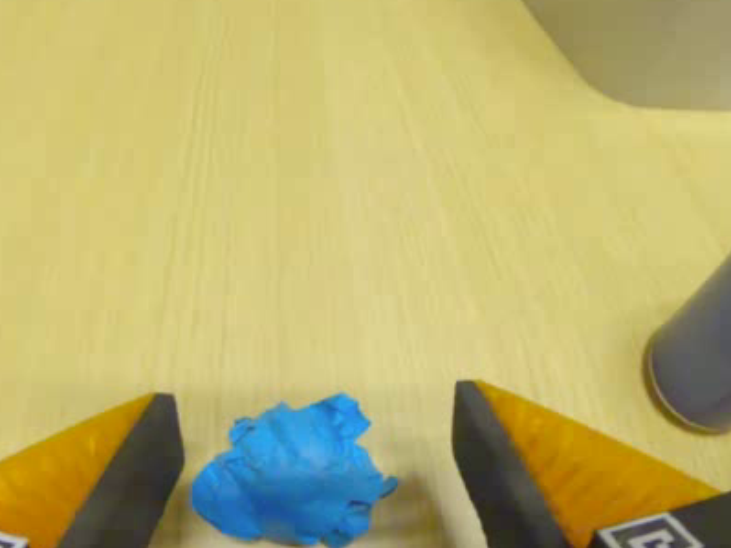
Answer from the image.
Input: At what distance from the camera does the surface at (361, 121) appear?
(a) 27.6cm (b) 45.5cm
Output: a
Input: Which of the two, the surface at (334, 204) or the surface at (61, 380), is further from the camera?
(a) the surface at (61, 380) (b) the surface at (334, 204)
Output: b
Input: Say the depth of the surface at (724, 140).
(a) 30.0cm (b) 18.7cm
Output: a
